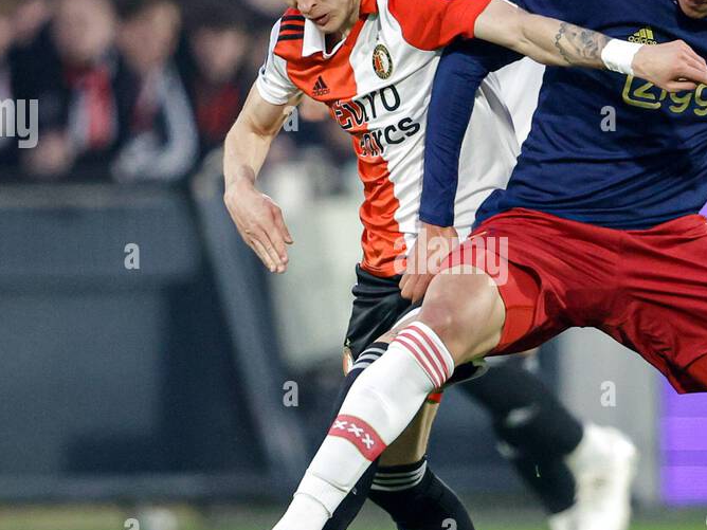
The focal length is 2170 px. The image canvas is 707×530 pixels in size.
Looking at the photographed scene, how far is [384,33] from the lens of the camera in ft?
20.4

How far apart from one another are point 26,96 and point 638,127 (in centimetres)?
652

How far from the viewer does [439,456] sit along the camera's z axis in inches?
448

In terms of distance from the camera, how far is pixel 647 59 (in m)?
5.65

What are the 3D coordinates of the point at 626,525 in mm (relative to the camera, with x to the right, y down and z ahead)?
(1064, 1017, 8411)

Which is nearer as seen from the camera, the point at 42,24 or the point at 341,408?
the point at 341,408

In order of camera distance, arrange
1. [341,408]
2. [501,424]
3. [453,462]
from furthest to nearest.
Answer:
[453,462], [501,424], [341,408]

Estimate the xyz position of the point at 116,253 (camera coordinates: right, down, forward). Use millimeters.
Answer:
(-1240, -60, 11446)

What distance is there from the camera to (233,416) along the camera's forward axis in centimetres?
1146

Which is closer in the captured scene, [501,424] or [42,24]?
[501,424]

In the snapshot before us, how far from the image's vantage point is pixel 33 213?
11461mm

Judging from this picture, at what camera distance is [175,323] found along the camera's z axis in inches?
452

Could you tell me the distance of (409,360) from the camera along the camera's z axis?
5632 mm

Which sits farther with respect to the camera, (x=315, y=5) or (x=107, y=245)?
(x=107, y=245)

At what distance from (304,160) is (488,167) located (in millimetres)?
5794

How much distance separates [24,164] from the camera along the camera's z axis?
11981 millimetres

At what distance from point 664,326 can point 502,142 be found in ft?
2.87

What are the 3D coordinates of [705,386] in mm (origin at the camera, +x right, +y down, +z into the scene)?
(978, 338, 5988)

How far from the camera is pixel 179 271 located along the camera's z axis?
11.5 m

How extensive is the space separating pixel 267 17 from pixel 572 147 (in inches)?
274

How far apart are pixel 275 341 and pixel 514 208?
5.48 m

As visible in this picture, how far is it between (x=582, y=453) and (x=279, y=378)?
333 centimetres

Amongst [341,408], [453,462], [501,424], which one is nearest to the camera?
[341,408]
